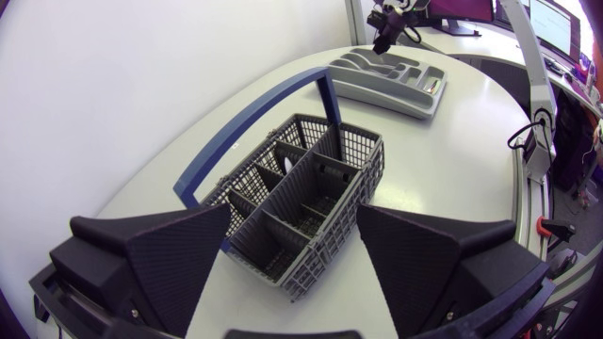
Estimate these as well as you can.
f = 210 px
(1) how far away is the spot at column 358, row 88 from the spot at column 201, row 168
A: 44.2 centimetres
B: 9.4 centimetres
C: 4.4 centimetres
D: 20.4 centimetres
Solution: A: 44.2 centimetres
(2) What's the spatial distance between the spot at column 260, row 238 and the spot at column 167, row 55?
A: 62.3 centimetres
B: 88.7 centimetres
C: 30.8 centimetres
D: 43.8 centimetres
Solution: A: 62.3 centimetres
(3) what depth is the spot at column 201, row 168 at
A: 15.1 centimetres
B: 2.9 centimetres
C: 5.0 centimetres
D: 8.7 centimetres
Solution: A: 15.1 centimetres
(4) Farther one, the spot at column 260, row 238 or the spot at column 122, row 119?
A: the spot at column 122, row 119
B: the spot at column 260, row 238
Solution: A: the spot at column 122, row 119
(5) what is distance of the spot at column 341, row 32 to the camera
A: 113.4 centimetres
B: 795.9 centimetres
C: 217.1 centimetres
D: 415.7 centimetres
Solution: A: 113.4 centimetres
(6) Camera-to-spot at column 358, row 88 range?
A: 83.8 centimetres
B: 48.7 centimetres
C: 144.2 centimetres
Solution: B: 48.7 centimetres
